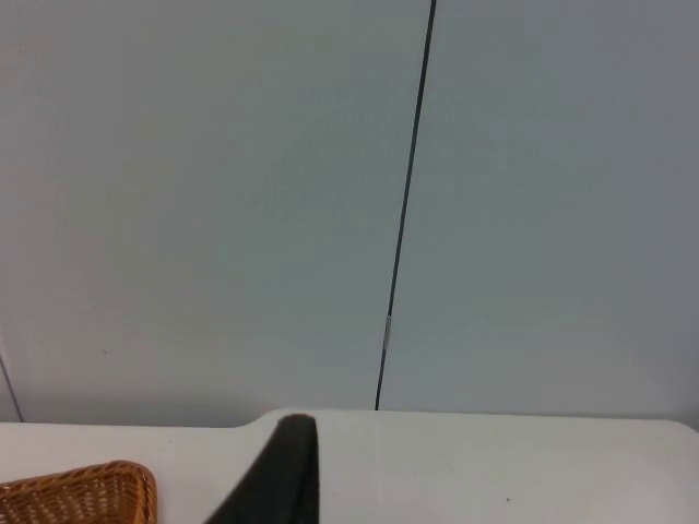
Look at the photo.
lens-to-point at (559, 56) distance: 50.9 cm
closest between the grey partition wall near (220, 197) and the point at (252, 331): The grey partition wall near (220, 197)
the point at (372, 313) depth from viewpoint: 66.8 cm
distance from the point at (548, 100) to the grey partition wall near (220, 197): 28.3 cm
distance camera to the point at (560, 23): 49.5 cm
